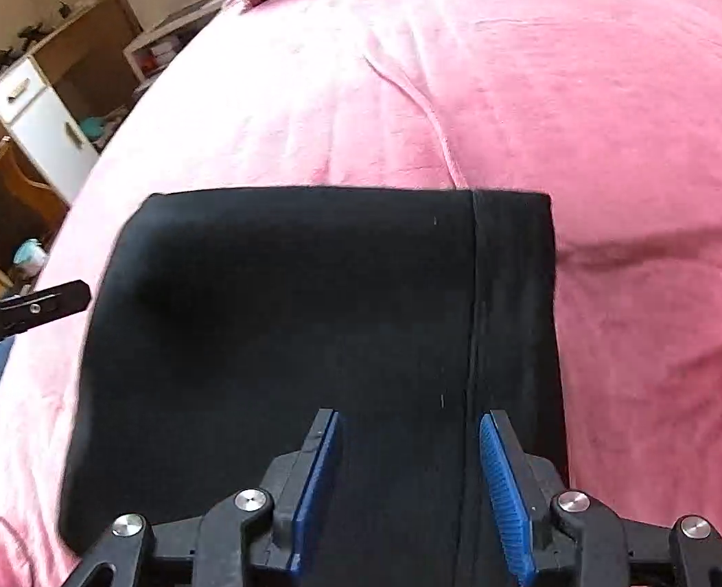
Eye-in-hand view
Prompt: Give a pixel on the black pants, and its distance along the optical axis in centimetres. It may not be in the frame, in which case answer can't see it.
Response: (310, 324), 20.5 cm

